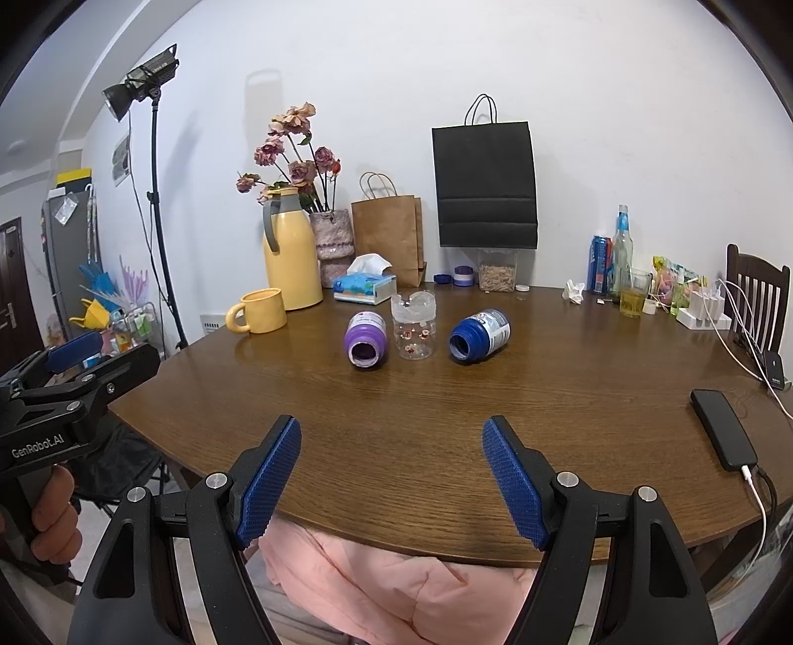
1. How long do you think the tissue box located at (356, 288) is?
16.1 centimetres
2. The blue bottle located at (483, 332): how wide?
6.2 centimetres
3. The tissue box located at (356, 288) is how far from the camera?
72.8 centimetres
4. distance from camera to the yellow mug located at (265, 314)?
60.2 centimetres
